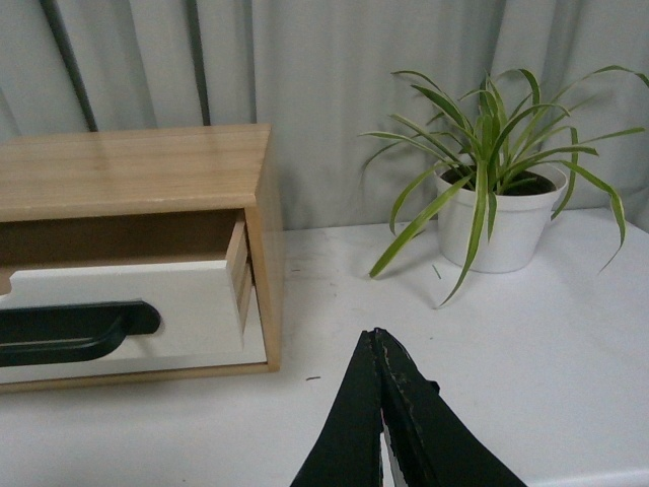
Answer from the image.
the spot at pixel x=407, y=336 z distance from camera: 0.482 metres
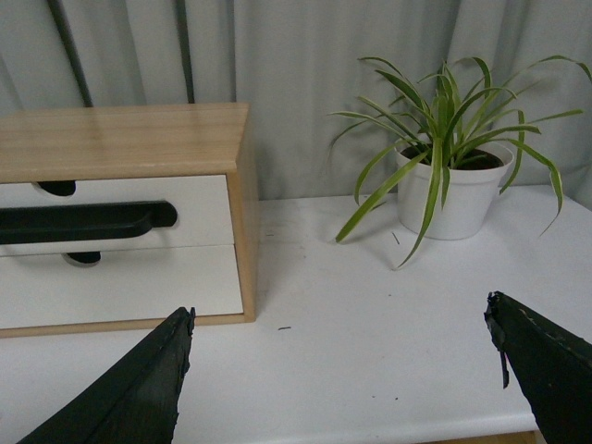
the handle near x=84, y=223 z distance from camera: 0.339 metres
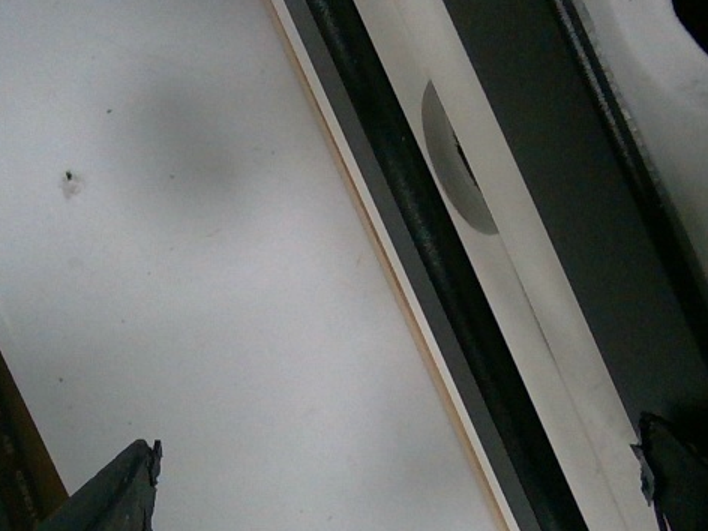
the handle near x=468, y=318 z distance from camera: 0.090 metres
